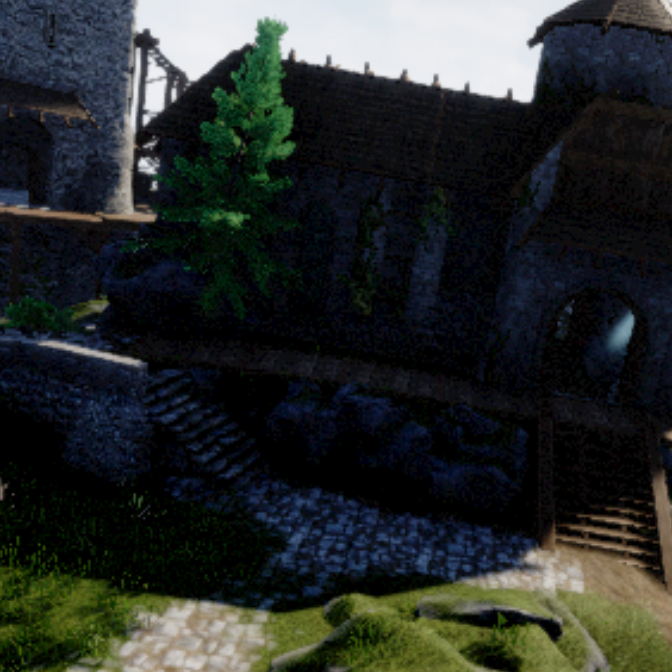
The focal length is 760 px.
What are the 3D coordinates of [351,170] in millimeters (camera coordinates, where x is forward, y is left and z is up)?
(25414, -673, 5411)

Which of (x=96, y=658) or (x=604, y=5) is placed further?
(x=604, y=5)

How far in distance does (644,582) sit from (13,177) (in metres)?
41.5

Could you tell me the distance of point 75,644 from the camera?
1217 cm

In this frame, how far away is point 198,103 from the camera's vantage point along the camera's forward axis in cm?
2655

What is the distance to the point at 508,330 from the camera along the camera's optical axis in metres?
23.1

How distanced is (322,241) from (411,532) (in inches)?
490

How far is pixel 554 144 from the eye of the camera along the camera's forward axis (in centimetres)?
2188

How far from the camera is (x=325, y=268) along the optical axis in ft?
88.8

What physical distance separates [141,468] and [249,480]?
2.50 meters

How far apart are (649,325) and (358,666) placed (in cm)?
1532

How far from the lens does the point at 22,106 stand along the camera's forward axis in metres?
37.5

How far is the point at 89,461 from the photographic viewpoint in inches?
722

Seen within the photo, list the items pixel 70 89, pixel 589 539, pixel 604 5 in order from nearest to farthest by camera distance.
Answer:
pixel 589 539
pixel 604 5
pixel 70 89

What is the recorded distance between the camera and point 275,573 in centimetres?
1508

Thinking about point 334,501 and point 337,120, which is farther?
point 337,120

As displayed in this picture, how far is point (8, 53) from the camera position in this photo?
3727cm

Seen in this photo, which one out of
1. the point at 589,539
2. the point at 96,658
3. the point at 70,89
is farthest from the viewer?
the point at 70,89

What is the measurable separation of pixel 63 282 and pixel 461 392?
2531 cm

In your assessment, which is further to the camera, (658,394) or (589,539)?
(658,394)

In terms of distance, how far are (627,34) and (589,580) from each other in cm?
1747

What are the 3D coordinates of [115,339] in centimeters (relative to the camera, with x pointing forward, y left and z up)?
(2247, 603, -14)

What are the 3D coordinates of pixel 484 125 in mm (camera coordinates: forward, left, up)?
(25827, -5215, 7168)
